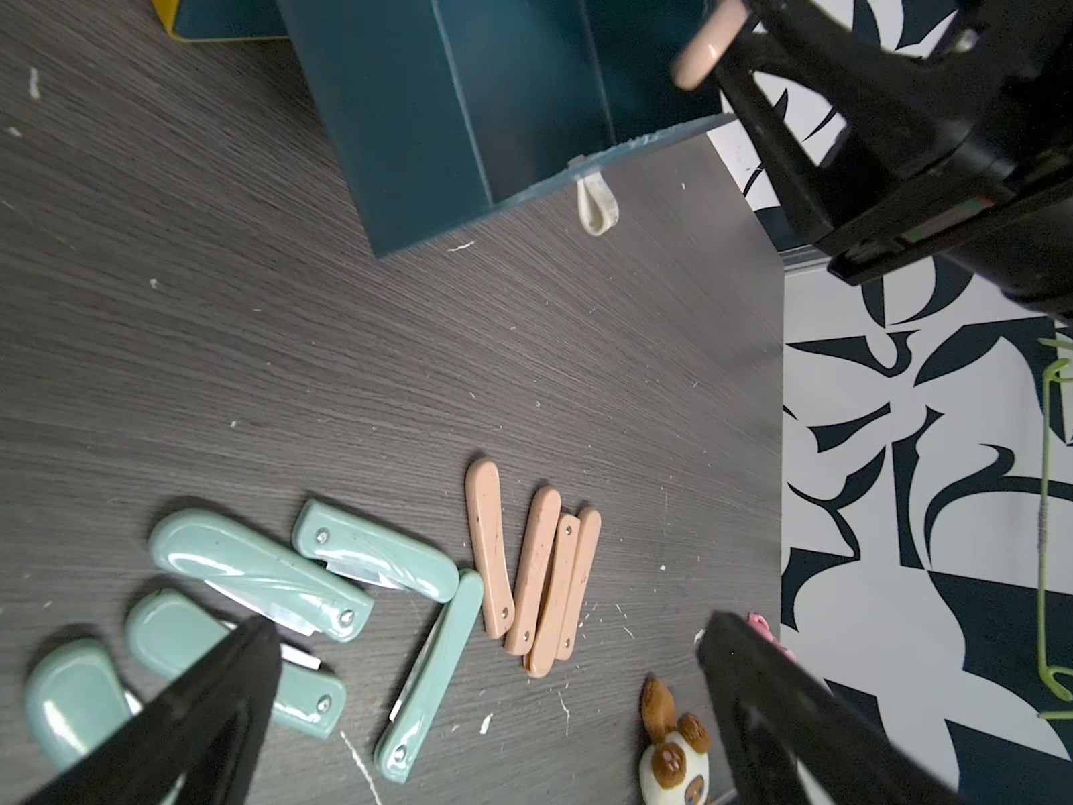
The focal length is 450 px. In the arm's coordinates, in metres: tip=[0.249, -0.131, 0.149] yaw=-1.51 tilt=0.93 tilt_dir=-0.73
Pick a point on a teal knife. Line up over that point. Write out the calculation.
Teal knife: pixel (200, 546)
Going straight down, the gripper lands at: (271, 550)
Gap right in the picture: about -0.026 m
Gap up in the picture: about 0.005 m
Picture right, in the arm's axes = (cos(yaw), sin(yaw)) = (cos(-1.51), sin(-1.51)) = (0.061, -0.998)
Picture up, in the arm's axes = (-sin(yaw), cos(yaw)) = (0.998, 0.061)
Move = gap right * picture right + gap up * picture up = -0.026 * (0.061, -0.998) + 0.005 * (0.998, 0.061) = (0.003, 0.026) m
Target = tip + move = (0.249, -0.131) + (0.003, 0.026) = (0.252, -0.105) m
Distance to move = sqrt(0.003^2 + 0.026^2) = 0.026 m
Lined up to begin with (within 0.02 m)? 0.026 >= 0.02, so no
